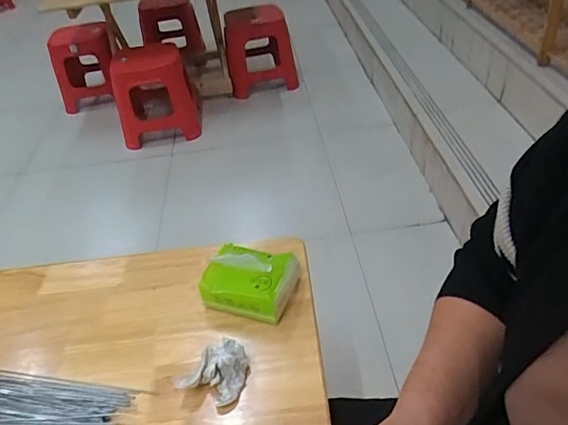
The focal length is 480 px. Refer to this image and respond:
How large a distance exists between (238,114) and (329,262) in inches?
35.70

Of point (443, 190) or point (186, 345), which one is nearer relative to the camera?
point (186, 345)

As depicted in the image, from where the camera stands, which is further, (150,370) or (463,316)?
(150,370)

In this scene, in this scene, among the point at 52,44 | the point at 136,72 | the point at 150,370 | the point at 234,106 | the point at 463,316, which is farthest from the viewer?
the point at 52,44

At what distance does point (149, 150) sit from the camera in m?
1.903

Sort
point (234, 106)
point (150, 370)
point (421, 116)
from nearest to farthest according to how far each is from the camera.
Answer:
point (150, 370), point (421, 116), point (234, 106)

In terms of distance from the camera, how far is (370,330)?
136.9 cm

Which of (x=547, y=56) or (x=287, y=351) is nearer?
(x=287, y=351)

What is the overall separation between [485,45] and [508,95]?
0.890ft

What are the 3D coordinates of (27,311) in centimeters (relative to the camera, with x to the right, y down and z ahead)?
(-33.1, 12.8, 61.8)

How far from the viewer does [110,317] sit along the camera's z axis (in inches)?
23.34

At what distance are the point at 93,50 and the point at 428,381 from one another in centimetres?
230.5

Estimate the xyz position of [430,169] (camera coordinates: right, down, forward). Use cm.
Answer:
(44.8, -13.2, 146.7)

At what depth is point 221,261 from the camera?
56.3 centimetres

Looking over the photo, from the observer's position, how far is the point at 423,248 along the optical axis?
140.0 centimetres

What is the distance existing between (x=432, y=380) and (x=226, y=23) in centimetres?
161.4

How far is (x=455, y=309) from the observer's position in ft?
1.485

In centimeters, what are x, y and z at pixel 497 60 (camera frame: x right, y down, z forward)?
(69.2, -49.5, 155.7)

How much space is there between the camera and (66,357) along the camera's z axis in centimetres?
55.3

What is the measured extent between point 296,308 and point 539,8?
1503mm

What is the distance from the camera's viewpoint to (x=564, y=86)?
54.29 inches

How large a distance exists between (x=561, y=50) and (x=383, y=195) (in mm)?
749

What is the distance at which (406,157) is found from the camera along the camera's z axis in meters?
1.907
